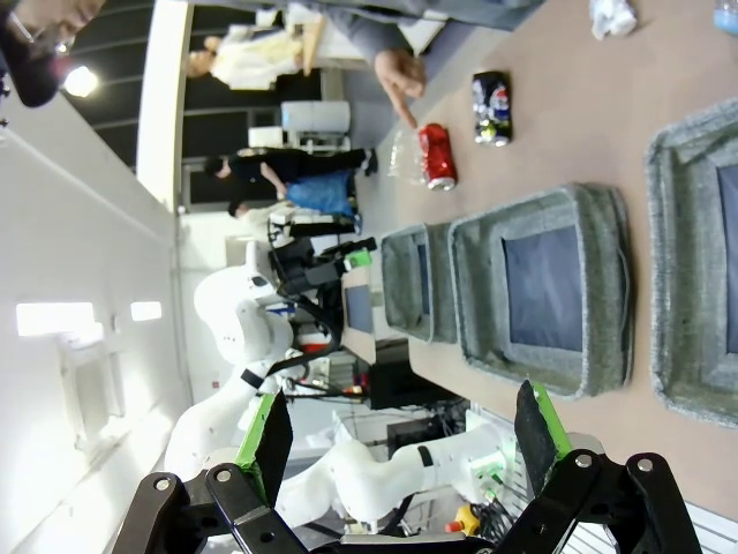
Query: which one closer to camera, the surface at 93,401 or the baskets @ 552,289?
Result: baskets @ 552,289
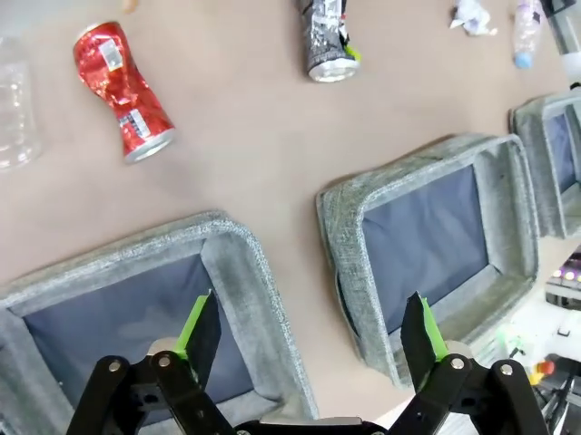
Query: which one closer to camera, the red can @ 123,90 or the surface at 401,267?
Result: red can @ 123,90
